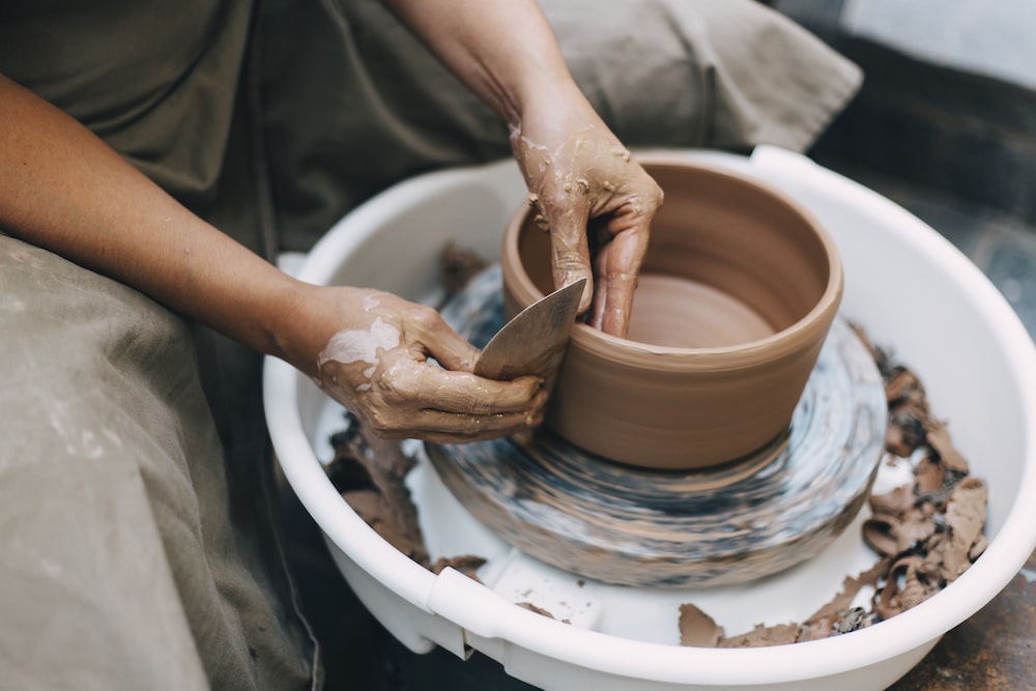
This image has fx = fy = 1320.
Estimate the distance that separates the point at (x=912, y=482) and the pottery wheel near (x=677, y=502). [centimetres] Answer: It comes to 17 centimetres.
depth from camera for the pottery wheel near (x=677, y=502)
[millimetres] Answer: Somewhere near 738 millimetres.
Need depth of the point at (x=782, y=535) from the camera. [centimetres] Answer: I'd say 73 centimetres.
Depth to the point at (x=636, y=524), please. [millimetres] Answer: Around 727 millimetres.
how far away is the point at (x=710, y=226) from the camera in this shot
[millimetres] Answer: The depth is 845 millimetres.
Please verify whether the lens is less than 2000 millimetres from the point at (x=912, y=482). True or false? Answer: True
